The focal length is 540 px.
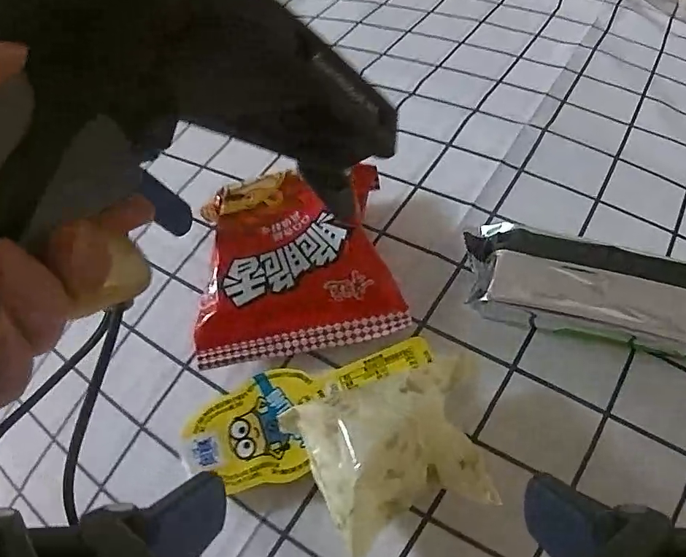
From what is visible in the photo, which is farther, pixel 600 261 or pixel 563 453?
pixel 600 261

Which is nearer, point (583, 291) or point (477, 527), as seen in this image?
point (477, 527)

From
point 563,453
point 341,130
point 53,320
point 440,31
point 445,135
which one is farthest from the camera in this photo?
point 440,31

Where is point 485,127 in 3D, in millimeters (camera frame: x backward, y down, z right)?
(-324, -96, 87)

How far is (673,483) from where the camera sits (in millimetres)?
186

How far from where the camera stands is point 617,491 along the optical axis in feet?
0.625

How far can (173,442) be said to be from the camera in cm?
24.6

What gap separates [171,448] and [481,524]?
14.9 cm

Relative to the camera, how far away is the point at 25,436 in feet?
0.876

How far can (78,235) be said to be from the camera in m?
0.136

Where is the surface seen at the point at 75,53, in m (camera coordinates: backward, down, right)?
(-0.121, -0.060, -0.069)

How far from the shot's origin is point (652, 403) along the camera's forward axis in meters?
0.208

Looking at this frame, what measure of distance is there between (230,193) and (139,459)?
5.61 inches

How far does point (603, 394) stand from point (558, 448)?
33 millimetres

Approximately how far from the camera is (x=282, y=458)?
21.9 cm

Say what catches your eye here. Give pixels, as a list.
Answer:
- clear bag (389, 448)

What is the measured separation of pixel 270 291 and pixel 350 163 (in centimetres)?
8.1

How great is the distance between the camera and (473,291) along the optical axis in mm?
250
